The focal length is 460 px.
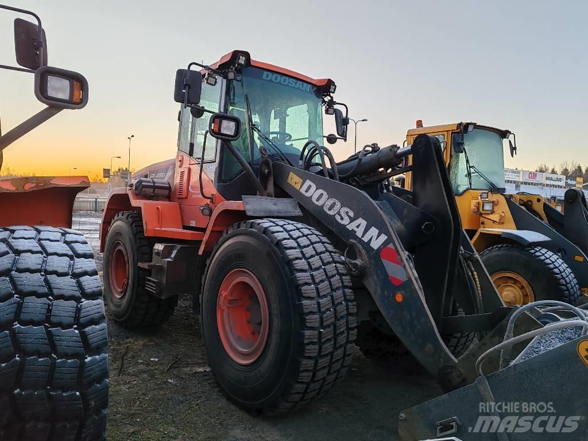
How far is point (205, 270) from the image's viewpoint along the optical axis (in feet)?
12.2

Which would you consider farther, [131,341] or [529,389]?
[131,341]

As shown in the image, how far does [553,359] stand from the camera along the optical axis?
5.95 feet

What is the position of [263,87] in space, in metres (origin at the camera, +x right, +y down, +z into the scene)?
(-0.29, -1.29, 4.44)

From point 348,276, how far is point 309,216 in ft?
2.89

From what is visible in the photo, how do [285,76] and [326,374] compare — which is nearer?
[326,374]

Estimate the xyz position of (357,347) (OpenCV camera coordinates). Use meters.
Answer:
(0.68, 1.36, 4.86)

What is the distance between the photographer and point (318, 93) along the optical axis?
4926mm

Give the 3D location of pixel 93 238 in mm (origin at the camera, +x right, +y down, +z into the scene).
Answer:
(-6526, 590, 14867)

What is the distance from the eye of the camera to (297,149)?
4539 millimetres

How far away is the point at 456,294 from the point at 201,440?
6.79 ft

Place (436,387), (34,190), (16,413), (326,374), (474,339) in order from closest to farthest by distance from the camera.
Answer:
(16,413), (34,190), (326,374), (436,387), (474,339)

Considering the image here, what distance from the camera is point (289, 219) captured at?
3777 mm

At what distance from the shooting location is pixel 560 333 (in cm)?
212

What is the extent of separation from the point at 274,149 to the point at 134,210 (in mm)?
2392

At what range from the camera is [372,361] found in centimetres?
442

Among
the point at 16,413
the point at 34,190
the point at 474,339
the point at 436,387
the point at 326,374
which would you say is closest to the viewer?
the point at 16,413

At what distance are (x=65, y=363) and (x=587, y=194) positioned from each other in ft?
120

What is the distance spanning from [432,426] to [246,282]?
1.67m

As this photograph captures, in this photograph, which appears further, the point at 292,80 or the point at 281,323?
the point at 292,80

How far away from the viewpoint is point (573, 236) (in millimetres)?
6492

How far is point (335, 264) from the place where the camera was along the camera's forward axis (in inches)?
119

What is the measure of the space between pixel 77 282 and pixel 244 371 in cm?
171
